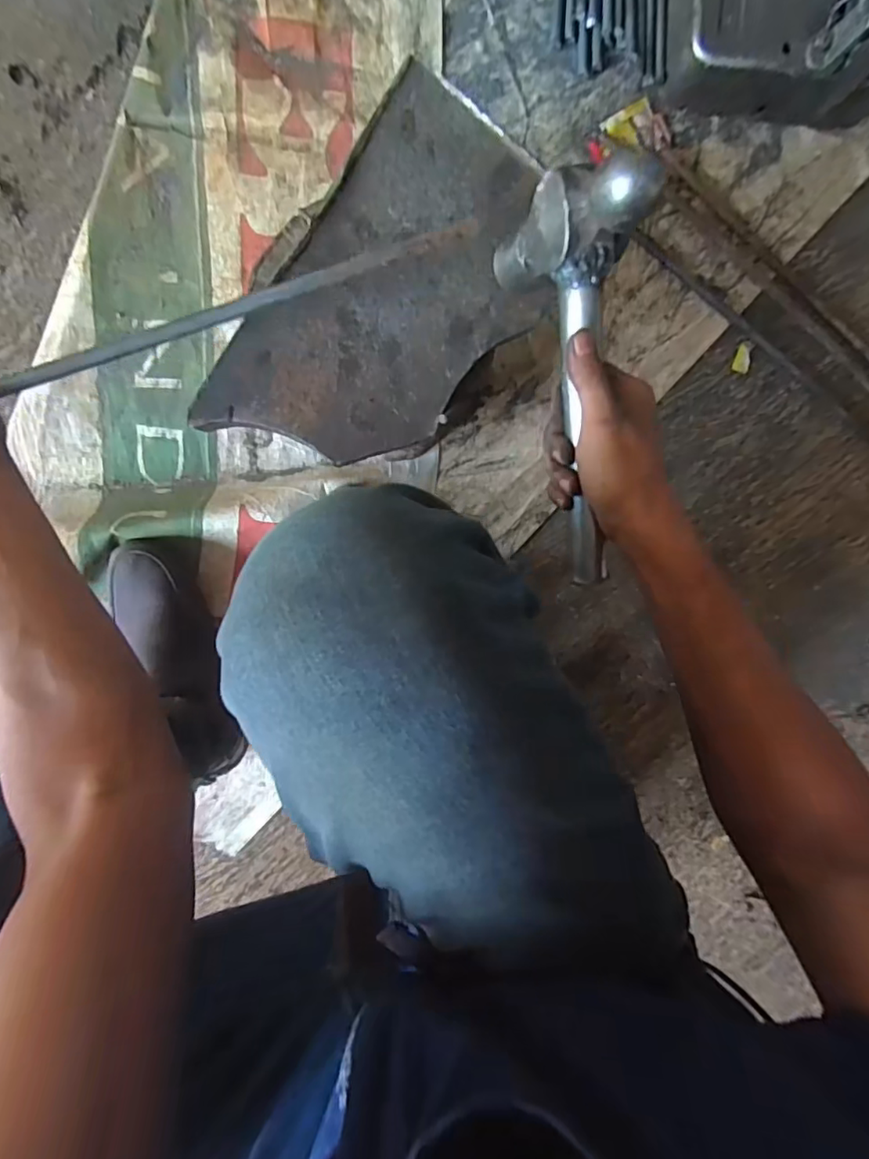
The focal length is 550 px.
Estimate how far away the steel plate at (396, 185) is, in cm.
41.0
